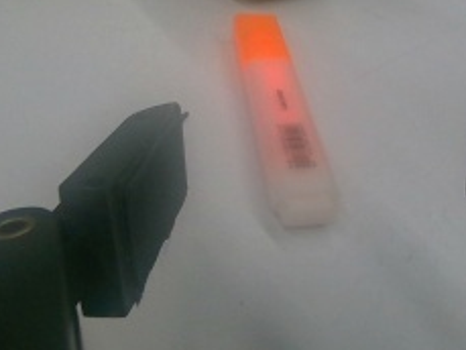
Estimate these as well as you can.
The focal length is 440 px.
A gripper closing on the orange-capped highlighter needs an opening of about 2.2 cm.
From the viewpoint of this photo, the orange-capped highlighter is 15.7 cm away.
